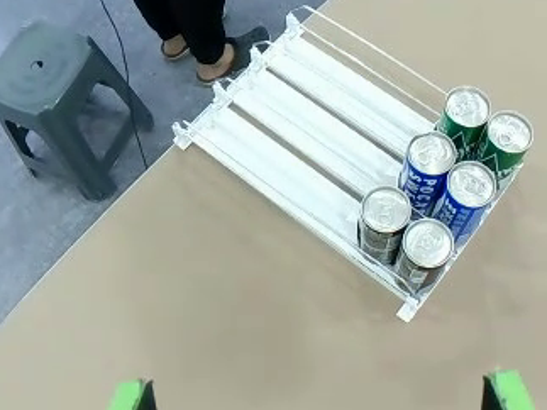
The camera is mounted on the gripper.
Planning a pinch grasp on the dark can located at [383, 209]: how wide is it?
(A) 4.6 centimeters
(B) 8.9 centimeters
(A) 4.6 centimeters
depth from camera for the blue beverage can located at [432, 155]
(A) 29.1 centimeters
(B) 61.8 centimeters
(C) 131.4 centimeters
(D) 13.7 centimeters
(B) 61.8 centimeters
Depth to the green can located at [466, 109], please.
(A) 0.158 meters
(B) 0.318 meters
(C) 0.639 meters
(C) 0.639 meters
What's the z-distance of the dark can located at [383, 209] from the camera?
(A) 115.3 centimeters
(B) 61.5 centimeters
(B) 61.5 centimeters
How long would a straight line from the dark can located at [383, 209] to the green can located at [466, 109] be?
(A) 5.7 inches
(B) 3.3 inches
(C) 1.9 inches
(A) 5.7 inches
